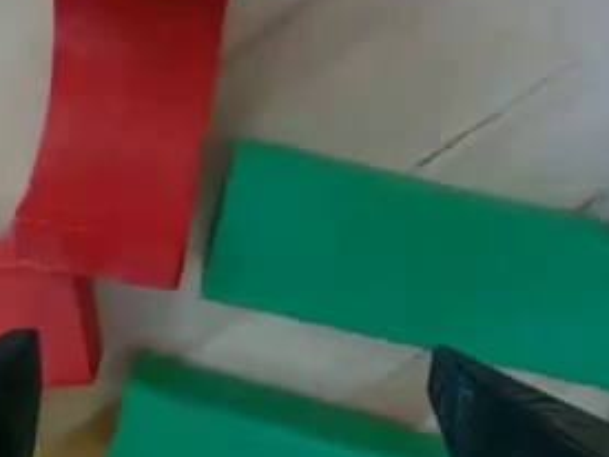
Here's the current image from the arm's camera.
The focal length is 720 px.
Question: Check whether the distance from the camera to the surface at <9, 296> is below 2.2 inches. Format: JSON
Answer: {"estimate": false}

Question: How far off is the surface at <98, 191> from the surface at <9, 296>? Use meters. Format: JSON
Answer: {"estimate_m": 0.035}

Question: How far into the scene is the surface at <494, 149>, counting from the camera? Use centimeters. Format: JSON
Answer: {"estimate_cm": 14.9}

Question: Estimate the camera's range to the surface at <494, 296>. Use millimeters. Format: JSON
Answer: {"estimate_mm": 150}

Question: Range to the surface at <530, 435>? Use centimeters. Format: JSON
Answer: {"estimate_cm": 8.6}

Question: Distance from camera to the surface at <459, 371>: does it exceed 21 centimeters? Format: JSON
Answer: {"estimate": false}

